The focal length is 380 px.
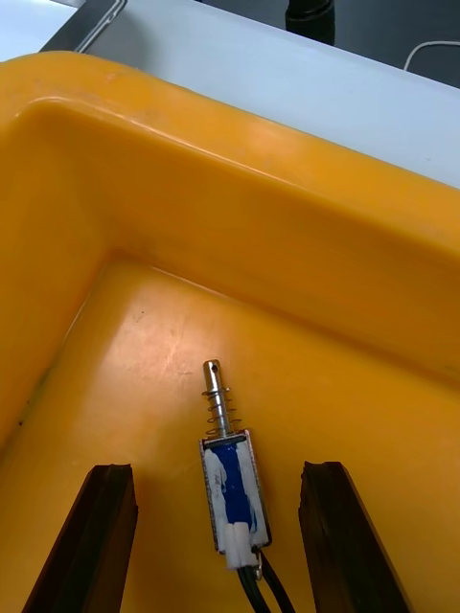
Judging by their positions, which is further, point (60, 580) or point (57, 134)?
point (57, 134)

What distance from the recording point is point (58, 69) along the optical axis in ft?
0.28

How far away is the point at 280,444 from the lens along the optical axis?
0.12 m

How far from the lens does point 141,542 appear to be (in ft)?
0.37

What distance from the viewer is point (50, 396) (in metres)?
0.13

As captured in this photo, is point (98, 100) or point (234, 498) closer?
point (98, 100)

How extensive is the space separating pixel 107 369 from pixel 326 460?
0.259 ft

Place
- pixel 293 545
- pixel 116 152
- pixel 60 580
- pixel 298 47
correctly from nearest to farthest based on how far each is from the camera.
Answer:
pixel 60 580, pixel 116 152, pixel 293 545, pixel 298 47

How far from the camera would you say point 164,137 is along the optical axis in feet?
0.26

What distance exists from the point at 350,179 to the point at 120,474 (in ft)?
0.29

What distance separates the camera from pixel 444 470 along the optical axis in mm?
123

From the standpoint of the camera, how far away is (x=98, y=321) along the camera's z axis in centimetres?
13.4

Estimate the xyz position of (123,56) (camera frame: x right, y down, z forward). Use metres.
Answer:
(-0.047, -0.117, 0.181)

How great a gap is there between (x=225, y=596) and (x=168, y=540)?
2.3cm

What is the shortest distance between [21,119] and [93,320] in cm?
7.0

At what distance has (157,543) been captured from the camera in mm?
113

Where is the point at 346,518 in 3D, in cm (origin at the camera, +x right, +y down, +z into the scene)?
(2.7, 4.8, 8.2)

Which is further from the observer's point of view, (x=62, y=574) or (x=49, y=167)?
(x=49, y=167)

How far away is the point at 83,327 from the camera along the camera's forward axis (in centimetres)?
13.3

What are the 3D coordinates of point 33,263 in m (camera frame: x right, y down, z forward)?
(-0.053, -0.009, 0.105)

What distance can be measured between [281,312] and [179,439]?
5.5cm

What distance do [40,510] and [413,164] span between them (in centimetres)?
19.5

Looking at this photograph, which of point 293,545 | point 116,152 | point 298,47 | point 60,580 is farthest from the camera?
point 298,47
